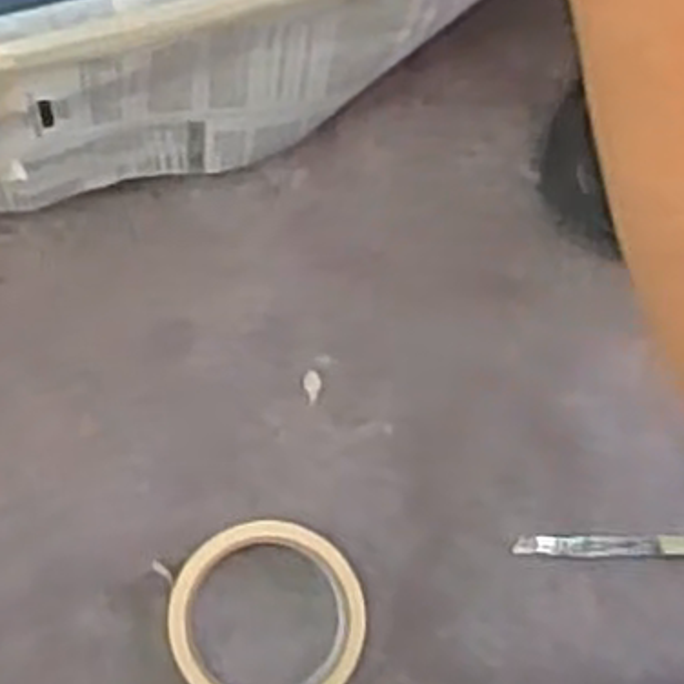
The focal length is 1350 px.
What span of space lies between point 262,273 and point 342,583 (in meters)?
0.161

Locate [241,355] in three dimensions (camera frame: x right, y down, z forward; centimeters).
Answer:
(-5.1, 0.7, 68.0)

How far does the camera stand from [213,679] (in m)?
0.647

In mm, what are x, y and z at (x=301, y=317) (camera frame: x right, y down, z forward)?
(-21, -12, 693)

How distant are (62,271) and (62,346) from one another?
3.7 centimetres

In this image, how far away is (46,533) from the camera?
64.8cm

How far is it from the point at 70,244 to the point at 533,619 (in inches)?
11.93

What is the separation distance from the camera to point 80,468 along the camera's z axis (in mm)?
652

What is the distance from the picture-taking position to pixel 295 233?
2.302 ft

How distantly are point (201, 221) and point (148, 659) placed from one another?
22.0cm

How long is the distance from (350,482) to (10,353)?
0.182 metres

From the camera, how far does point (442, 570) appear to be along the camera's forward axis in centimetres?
68.7

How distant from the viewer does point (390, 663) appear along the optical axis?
673mm

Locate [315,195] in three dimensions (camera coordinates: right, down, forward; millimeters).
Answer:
(-14, -74, 707)

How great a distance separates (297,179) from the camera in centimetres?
70.5

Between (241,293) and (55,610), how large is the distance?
183mm

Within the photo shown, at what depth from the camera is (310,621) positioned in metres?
0.669

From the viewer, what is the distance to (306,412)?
0.685 metres
